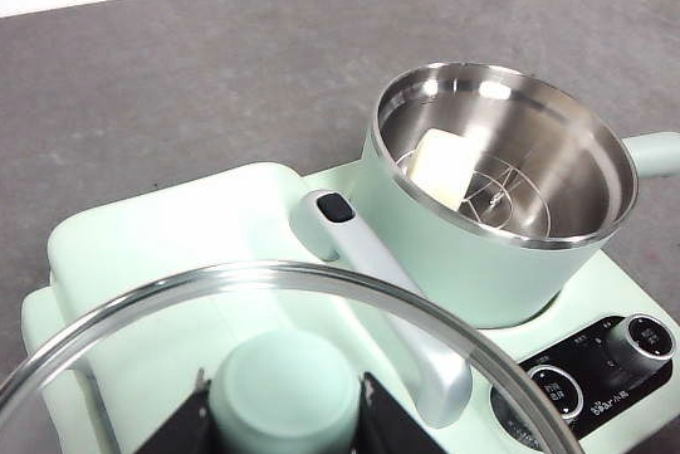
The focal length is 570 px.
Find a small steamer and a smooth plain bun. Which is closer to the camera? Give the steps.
Small steamer: pixel (500, 189), depth: about 39.6 cm
Smooth plain bun: pixel (441, 169), depth: about 35.0 cm
Compare the depths: 35.0 < 39.6
Answer: smooth plain bun
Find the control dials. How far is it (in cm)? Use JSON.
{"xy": [636, 345], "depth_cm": 34.3}
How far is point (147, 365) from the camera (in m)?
0.281
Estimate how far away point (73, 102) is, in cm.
52.7
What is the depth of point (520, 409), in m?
0.166
